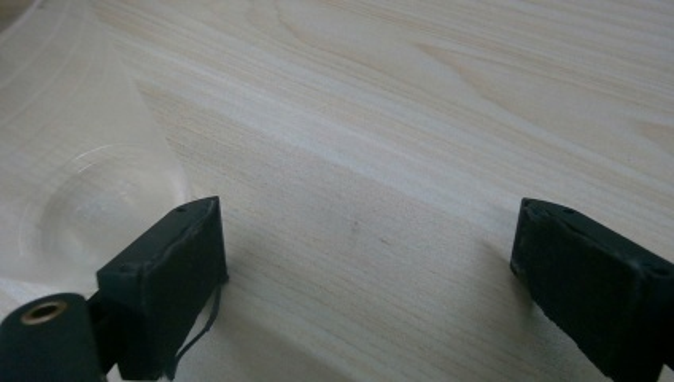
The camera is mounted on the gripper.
Measured from the camera, the closer of the spot at (x=207, y=56) and the spot at (x=588, y=284) is the spot at (x=588, y=284).
The spot at (x=439, y=258) sits 4.1 inches from the camera.
In the real scene, the spot at (x=207, y=56) and the spot at (x=213, y=62) are separated by 0.2 inches, point to point.
Relative to the camera, the spot at (x=472, y=155) is deeper than the spot at (x=593, y=352) by 2.1 inches.
From the viewpoint of this photo, the spot at (x=213, y=62) is 5.7 inches away.
In this image, the depth of the spot at (x=619, y=250) is roughly 2.4 inches.
